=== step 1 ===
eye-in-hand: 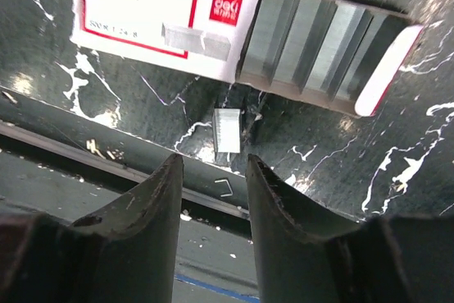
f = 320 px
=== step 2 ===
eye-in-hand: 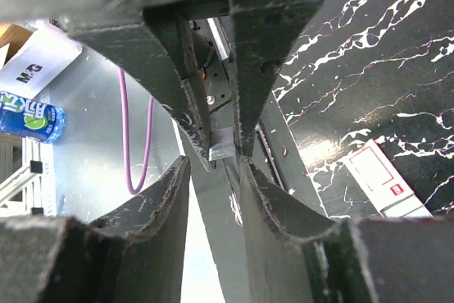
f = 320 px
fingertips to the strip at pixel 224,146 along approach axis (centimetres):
1.1
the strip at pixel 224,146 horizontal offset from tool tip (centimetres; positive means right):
+0.4
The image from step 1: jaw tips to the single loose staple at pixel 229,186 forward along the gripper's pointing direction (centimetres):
1.4
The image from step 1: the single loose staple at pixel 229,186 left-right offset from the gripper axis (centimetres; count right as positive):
+0.8
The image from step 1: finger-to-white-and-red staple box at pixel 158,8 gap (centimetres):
7.2
